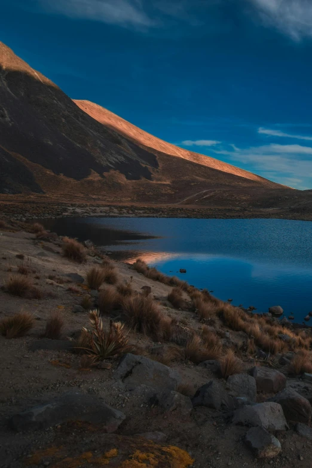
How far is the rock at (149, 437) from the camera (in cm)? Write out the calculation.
Edge pixels: (136, 434), (166, 438)
Real size ≈ 33.8 cm
Apparent size = sqrt((166 - 136)^2 + (438 - 434)^2) = 30 px
Focal length ≈ 330 px
Distance from the camera = focal length * real size / apparent size = 330 * 33.8 / 30 = 371.8 cm
